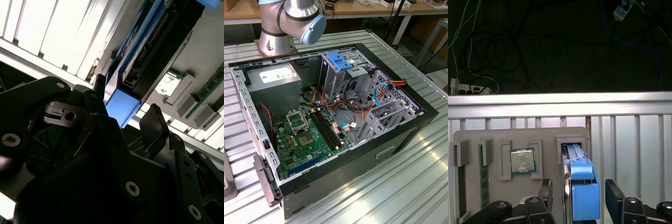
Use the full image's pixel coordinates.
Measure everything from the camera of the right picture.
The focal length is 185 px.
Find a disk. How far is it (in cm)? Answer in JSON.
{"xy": [581, 186], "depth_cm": 13.6}
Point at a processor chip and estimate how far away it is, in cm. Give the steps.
Position in the image: (523, 161)
Endpoints: (510, 161), (535, 159)
Span in pixels = sqrt((535 - 510)^2 + (161 - 159)^2) = 25 px
Actual span: about 3.7 cm
Depth = focal length * actual span / span in pixels = 185 * 3.7 / 25 = 27.4 cm
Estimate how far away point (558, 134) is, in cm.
28.7
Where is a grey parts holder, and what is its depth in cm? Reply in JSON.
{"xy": [548, 135], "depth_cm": 28.6}
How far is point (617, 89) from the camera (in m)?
1.125
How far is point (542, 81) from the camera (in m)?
1.110
